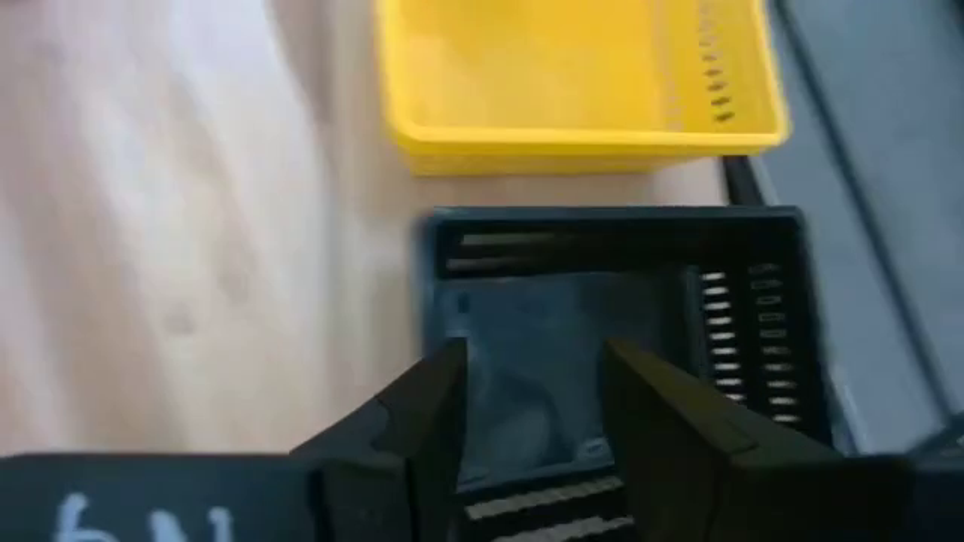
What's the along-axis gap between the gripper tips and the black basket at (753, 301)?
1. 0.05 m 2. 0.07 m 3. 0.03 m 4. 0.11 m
4
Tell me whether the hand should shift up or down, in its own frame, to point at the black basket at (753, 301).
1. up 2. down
2
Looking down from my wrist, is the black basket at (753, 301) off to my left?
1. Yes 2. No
2
